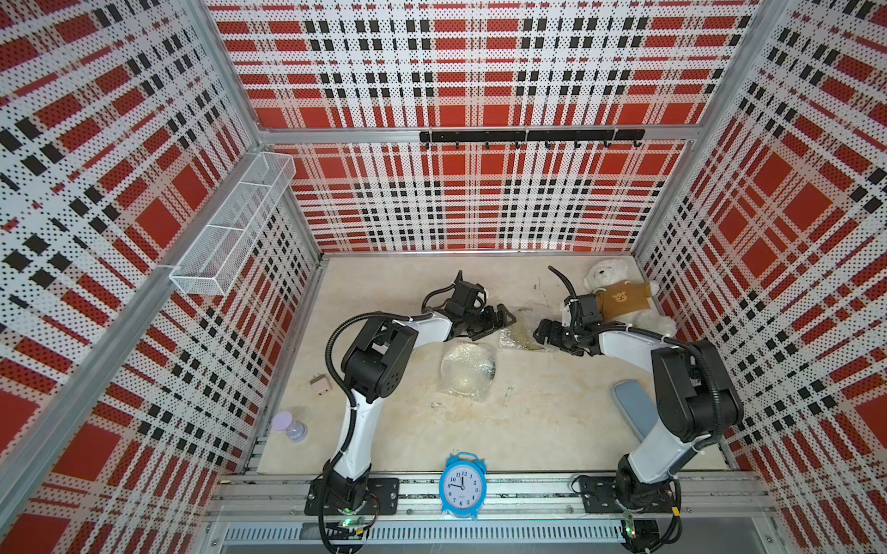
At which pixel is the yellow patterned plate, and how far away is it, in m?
(523, 336), 0.987 m
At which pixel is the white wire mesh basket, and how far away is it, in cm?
(207, 267), 69.3 cm
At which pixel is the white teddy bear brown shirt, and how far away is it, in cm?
(621, 299), 99.6 cm
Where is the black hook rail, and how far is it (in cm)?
(607, 135), 90.3 cm
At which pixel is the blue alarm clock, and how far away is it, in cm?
(462, 481), 74.6 cm
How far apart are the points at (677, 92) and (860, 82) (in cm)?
34.5
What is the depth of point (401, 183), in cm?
105.8
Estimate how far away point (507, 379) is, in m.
0.931
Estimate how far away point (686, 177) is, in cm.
99.3
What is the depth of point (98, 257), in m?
0.527
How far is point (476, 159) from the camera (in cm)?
100.1
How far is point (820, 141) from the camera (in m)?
0.633
